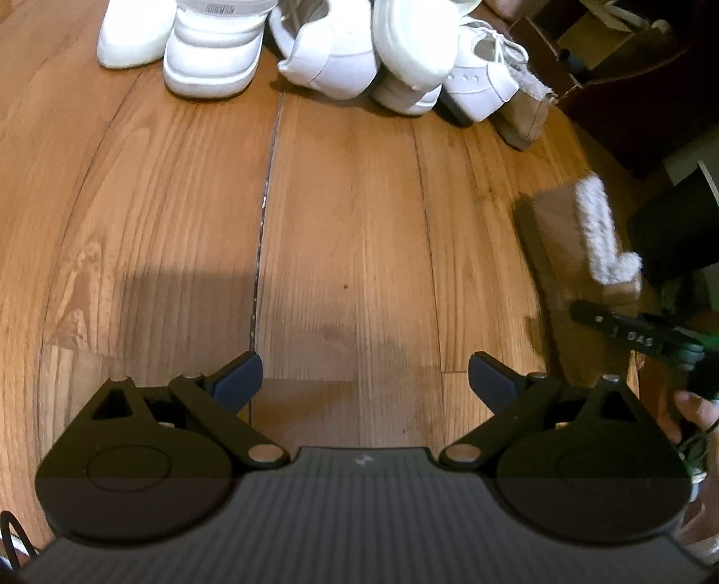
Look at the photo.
<question>In terms of depth, which comes first from the camera: the point at [568, 288] or the cardboard box at pixel [597, 40]?</question>
<answer>the point at [568, 288]</answer>
<question>is the point at [616, 270] closer than 20 centimetres to the camera</question>
<answer>no</answer>
<question>Quick sanity check: the point at [477, 32] more than 70 centimetres out from the camera?</question>
<answer>no</answer>
<question>50 centimetres — is the point at [378, 420] closer than that to the camera?</question>
<answer>yes</answer>
<question>What's the depth of the point at [485, 181] in this frame? Don't use digits.</question>
<answer>thirty-four centimetres</answer>
<question>Depth to the point at [481, 69], please. Don't use digits.</question>
<answer>thirty centimetres</answer>
<question>At what distance from the camera does the point at [279, 23] appear? Don't use digits.</question>
<answer>twenty-five centimetres</answer>
